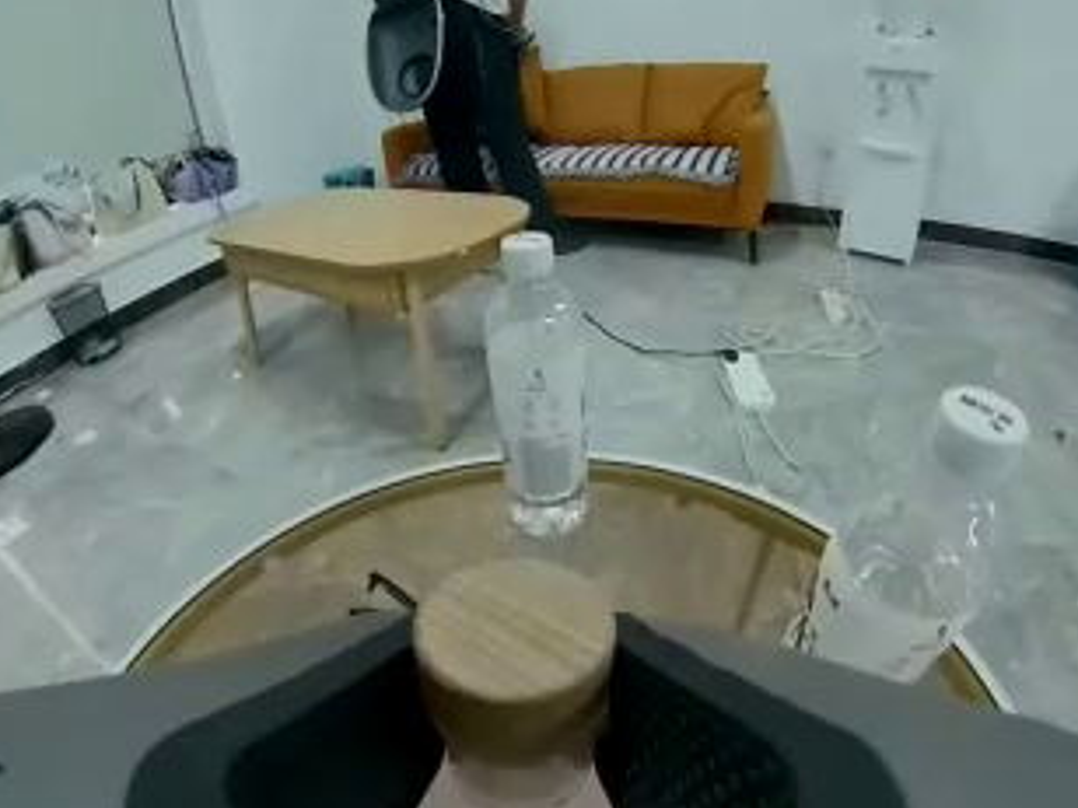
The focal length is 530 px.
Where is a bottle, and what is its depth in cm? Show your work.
Position in the image: (537, 355)
Opposite edges: (492, 384), (583, 381)
Size in pixels = sqrt((583 - 492)^2 + (384 - 381)^2) = 91 px
True size: about 5.8 cm
Depth = focal length * true size / size in pixels = 530 * 5.8 / 91 = 33.8 cm
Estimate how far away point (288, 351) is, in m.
1.807
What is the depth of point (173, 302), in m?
2.401
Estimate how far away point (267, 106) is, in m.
2.602
